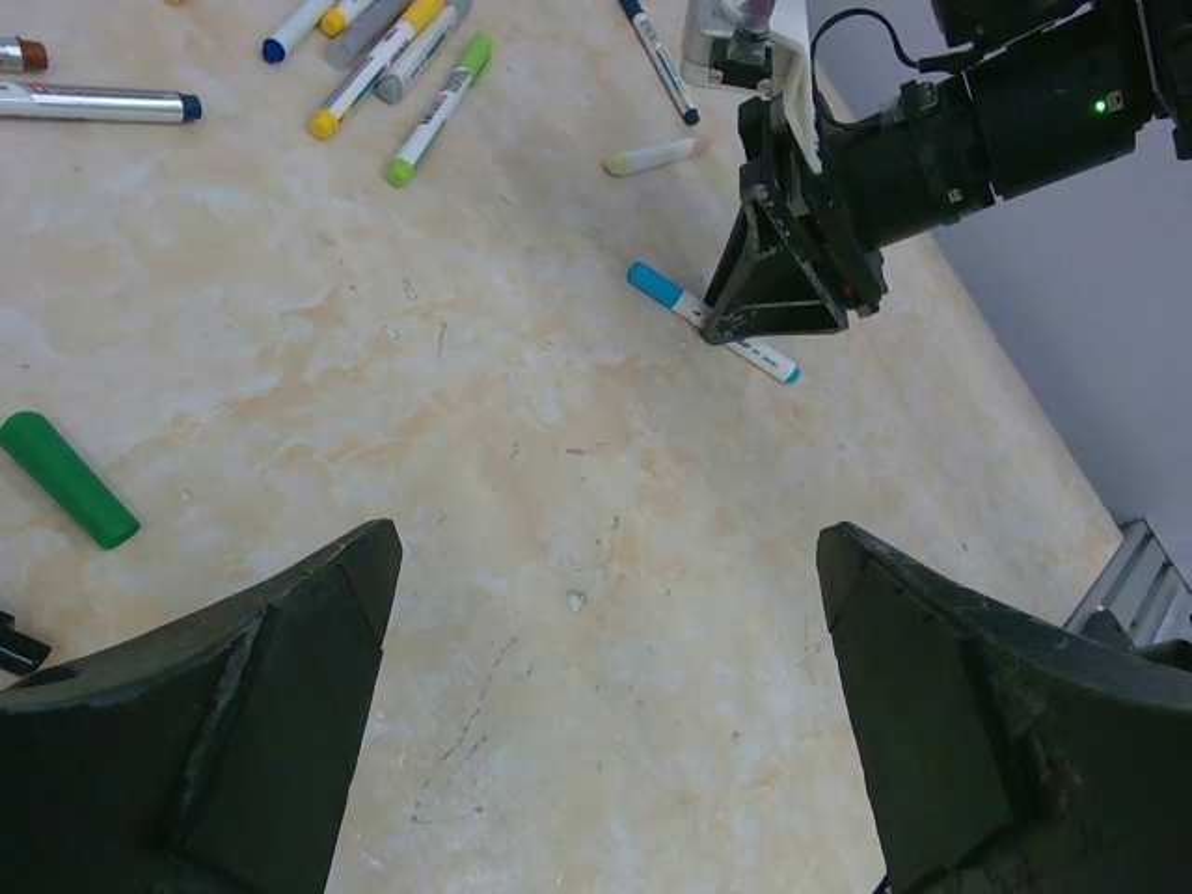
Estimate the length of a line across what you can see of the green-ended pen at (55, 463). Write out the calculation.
Real size ≈ 4.3 cm
Opposite edges: (10, 418), (128, 537)
Size in pixels = √((128 - 10)² + (537 - 418)²) = 168 px
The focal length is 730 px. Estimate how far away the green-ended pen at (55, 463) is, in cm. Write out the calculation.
Distance from the camera = focal length × real size / size in pixels = 730 × 4.3 / 168 = 18.7 cm
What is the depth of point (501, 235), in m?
0.35
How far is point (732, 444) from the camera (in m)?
0.39
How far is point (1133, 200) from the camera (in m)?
0.64
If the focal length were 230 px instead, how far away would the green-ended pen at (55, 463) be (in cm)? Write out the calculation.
Distance from the camera = focal length × real size / size in pixels = 230 × 4.3 / 168 = 5.9 cm
